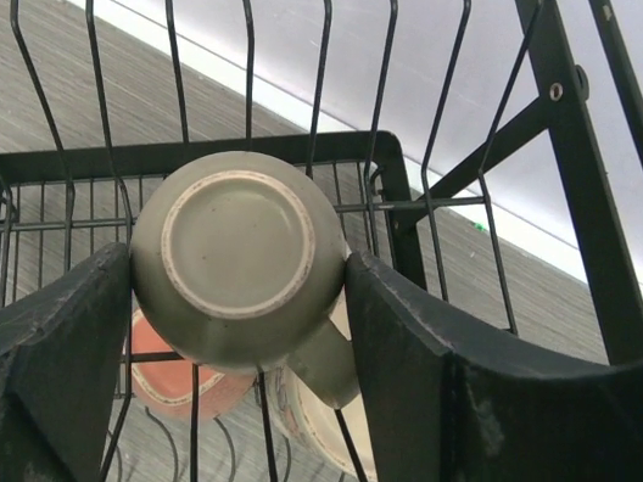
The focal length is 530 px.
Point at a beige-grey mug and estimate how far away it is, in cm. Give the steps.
Position in the image: (238, 251)
Endpoints: (230, 152), (248, 371)
Span in the image = √((248 − 230)² + (371 − 152)²) = 220 px
Actual span ≈ 5.5 cm
Depth = focal length × actual span / span in the image = 530 × 5.5 / 220 = 13.2 cm
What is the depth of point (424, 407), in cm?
8.4
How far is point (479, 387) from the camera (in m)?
0.065
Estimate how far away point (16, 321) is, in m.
0.089
